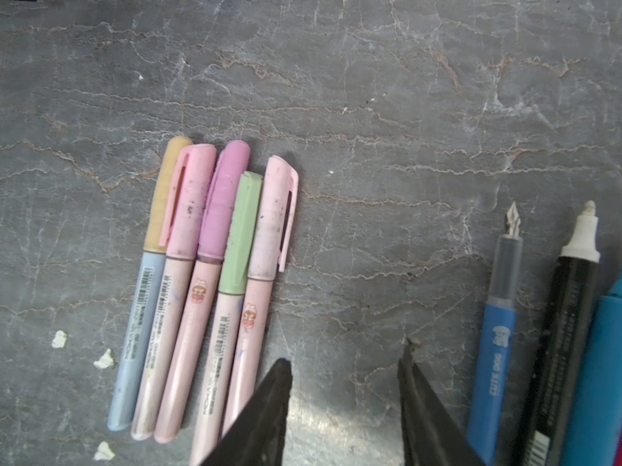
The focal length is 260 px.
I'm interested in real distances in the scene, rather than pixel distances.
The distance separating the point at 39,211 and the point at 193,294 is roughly 11.7 centimetres.
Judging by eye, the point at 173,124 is 16.5 centimetres from the camera.
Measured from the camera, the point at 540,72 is 12.5 centimetres away.
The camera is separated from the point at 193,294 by 13.7 centimetres.
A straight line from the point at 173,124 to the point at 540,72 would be 20.8 centimetres long.
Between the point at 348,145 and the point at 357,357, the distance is 10.2 centimetres.
